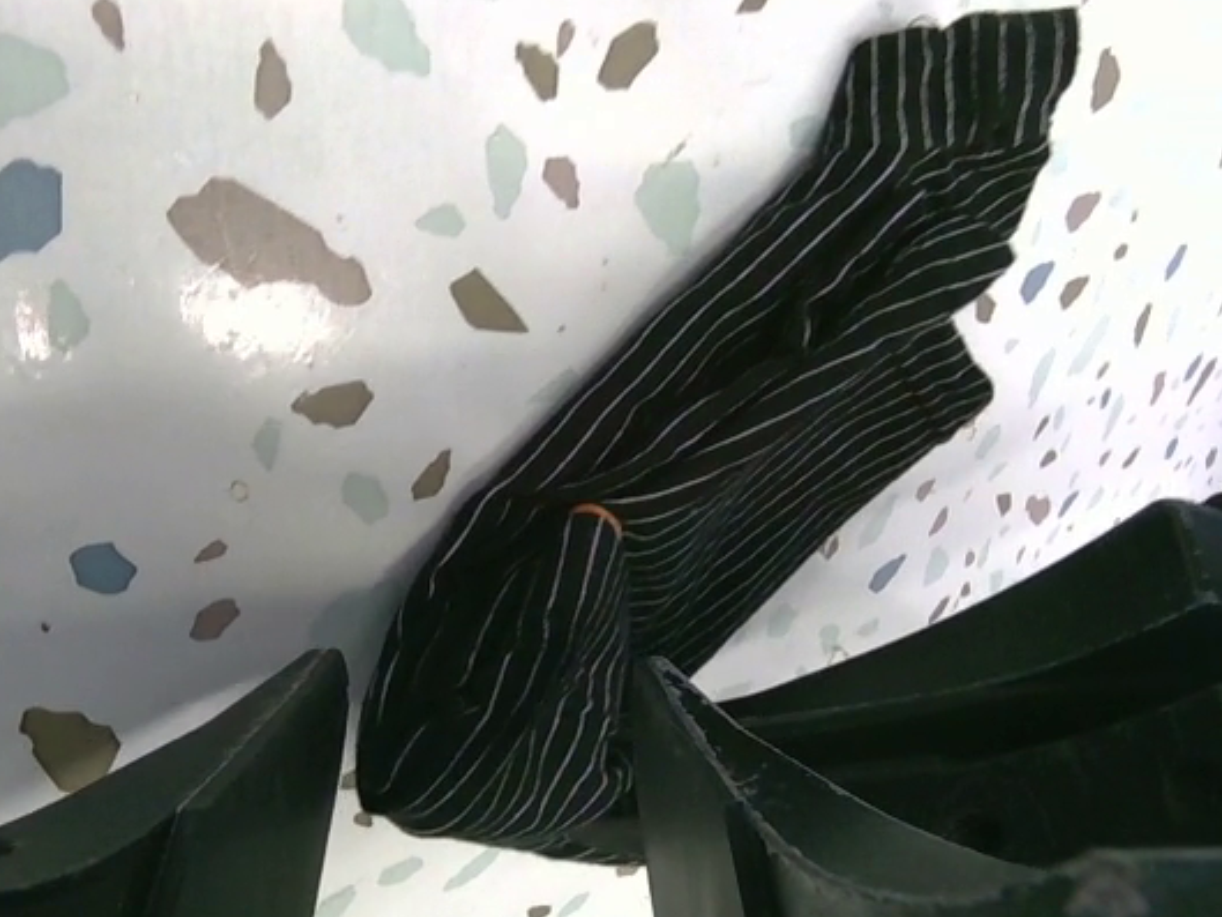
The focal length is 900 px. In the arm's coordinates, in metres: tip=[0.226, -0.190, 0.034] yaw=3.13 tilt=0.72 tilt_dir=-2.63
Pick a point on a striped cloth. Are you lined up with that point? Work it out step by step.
Striped cloth: at (807, 368)
Going straight down, the gripper lands at: (476, 663)
Error right in the image ≈ 0.083 m
Error up in the image ≈ 0.034 m
Image right, in the arm's axes = (cos(yaw), sin(yaw)) = (cos(3.13), sin(3.13)) = (-1.000, 0.012)
Image up, in the arm's axes = (-sin(yaw), cos(yaw)) = (-0.012, -1.000)
Move = error right · image right + error up · image up = 0.083 · (-1.000, 0.012) + 0.034 · (-0.012, -1.000) = (-0.083, -0.033) m
Target = tip + move = (0.226, -0.190) + (-0.083, -0.033) = (0.143, -0.223) m
Length of the move = √((-0.083)² + (-0.033)²) = 0.089 m
Lined up (within 0.02 m)? 0.089 ≥ 0.02, so no
